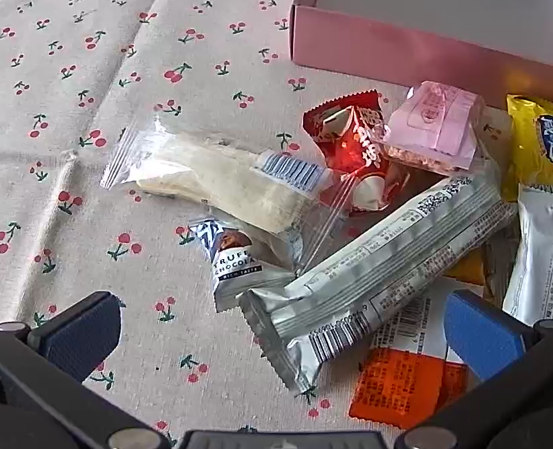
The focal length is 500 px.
- How much distance separates the camera from point (422, 227), in centimeters? Answer in JSON.
- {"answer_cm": 20.3}
- So how far away from us is point (87, 280) in this picture, in centimeters? Answer in JSON.
- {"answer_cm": 23.1}
- Which lies at a shorter distance from the camera: point (409, 245) or point (329, 438)? Answer in JSON.
- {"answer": "point (329, 438)"}
- What's the length of the vector from point (422, 227) to point (355, 256), in centimeters? Answer in JSON.
- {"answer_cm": 3.1}
- How far off is point (354, 372) from whoever took this picture, in centimeters? Answer in JSON.
- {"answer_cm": 21.0}
- What is the depth value of point (364, 2), in centimeters? Answer in JSON.
- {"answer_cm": 33.2}
